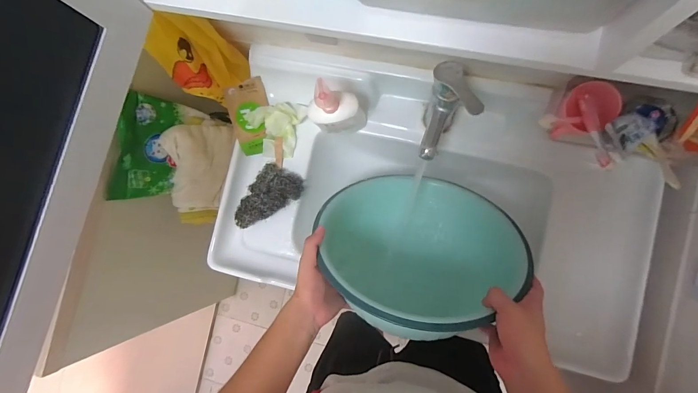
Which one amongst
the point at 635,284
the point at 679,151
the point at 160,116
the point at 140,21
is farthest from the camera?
the point at 160,116

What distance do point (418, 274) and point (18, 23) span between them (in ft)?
1.939

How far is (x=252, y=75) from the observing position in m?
0.714

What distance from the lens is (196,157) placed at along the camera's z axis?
0.888 metres

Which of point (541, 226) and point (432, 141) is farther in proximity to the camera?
point (541, 226)

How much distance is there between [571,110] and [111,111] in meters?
0.691

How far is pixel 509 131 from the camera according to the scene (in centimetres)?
66.3

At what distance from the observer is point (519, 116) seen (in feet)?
2.108

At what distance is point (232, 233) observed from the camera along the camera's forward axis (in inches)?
27.57

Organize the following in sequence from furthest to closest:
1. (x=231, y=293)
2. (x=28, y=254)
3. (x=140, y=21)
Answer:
(x=231, y=293) > (x=140, y=21) > (x=28, y=254)

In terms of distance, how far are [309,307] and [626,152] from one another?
0.481 m

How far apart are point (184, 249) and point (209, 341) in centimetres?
75.6

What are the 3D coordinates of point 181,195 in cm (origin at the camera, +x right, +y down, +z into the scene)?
(-43.6, -0.3, 87.3)

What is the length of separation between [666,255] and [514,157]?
300 mm

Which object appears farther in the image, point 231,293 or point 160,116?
point 231,293

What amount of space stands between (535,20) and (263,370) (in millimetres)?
498

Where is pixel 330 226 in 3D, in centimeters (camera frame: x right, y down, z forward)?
(-3.4, 5.3, 59.6)

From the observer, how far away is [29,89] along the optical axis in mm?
324

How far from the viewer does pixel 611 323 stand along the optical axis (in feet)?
1.941

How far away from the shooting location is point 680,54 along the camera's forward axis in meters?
0.295

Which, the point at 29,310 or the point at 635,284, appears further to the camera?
the point at 635,284

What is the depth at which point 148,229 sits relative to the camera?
841 millimetres

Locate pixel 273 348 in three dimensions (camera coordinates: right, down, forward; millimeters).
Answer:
(-101, 204, 448)
